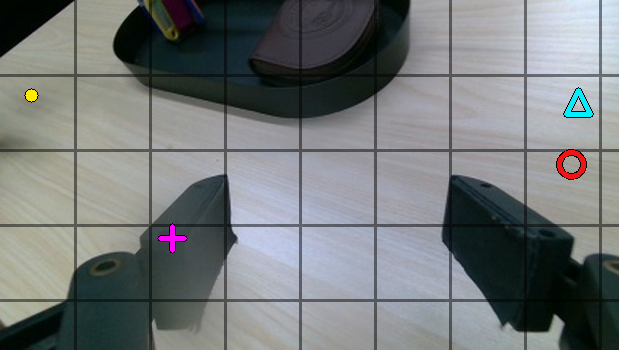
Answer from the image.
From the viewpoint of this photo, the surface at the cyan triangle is 0.19 meters away.
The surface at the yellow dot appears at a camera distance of 0.36 meters.
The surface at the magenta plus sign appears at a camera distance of 0.07 meters.
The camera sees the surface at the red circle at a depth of 0.17 meters.
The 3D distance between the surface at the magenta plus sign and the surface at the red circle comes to 0.20 meters.
